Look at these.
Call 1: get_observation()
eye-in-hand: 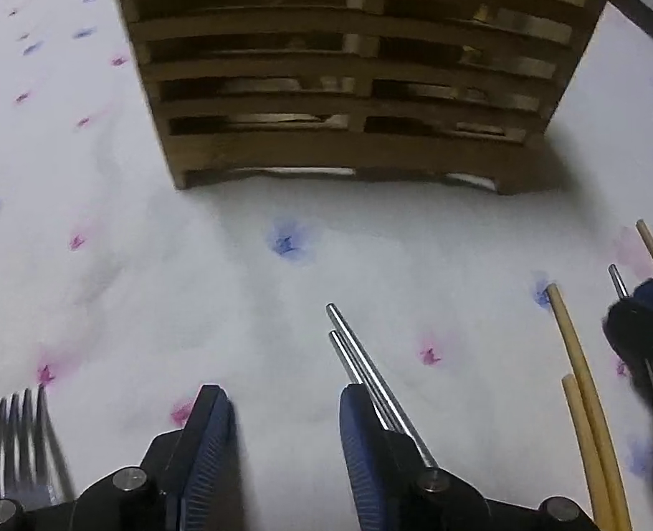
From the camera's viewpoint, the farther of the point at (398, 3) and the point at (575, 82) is the point at (575, 82).
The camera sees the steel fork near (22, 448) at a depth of 102 millimetres.
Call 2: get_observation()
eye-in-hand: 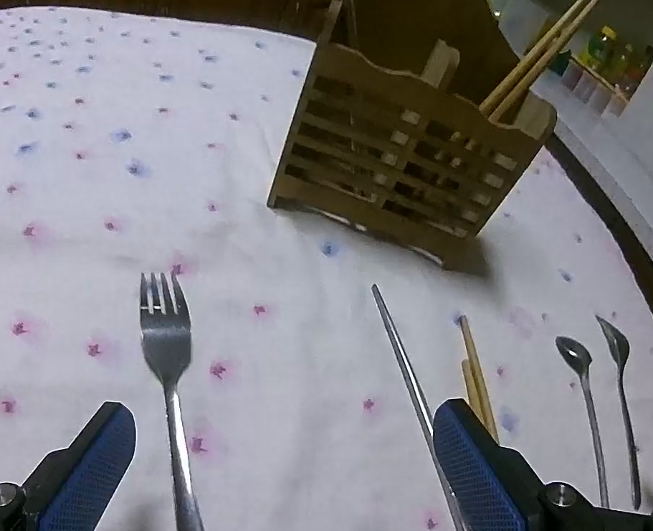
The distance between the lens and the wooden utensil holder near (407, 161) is 258 millimetres.
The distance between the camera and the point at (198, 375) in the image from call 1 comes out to 123 millimetres.
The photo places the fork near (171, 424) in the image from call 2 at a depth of 166 millimetres.
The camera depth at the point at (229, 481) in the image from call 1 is 108 millimetres.
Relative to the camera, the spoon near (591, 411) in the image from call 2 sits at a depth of 268 millimetres.
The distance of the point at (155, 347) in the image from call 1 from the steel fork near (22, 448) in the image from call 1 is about 55 millimetres.
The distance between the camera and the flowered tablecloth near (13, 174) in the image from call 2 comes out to 220 millimetres.
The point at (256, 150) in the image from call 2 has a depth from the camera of 322 millimetres.
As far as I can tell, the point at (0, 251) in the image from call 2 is 184 millimetres from the camera.
